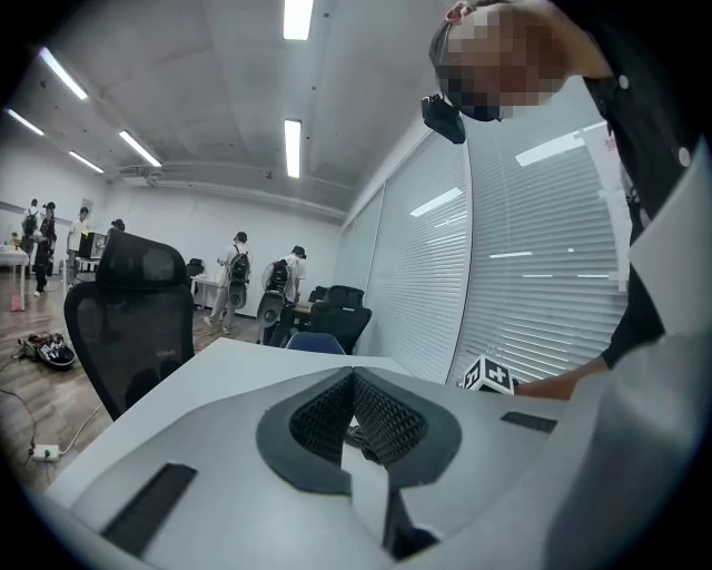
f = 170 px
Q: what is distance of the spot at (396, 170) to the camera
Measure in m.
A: 1.43 metres, roughly.
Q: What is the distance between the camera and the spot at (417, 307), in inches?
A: Depth: 36 inches.
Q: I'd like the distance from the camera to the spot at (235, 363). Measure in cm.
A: About 56 centimetres.
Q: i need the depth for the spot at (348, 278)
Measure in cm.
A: Around 253 centimetres.
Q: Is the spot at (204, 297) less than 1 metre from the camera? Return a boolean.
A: False
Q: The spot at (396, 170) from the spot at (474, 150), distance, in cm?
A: About 98 centimetres apart.
